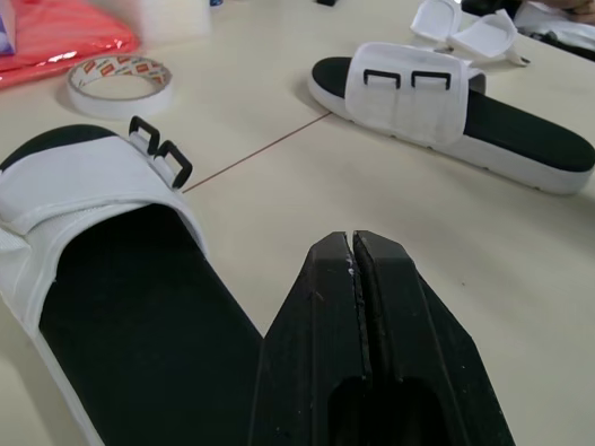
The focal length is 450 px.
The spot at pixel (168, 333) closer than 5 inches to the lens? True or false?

false

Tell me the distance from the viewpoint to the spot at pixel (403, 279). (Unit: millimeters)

73 millimeters

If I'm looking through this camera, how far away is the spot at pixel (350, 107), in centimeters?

38.6 centimeters

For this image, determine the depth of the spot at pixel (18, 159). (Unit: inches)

9.6 inches

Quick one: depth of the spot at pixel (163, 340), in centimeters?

20.6 centimeters

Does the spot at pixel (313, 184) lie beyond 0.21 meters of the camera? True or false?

true

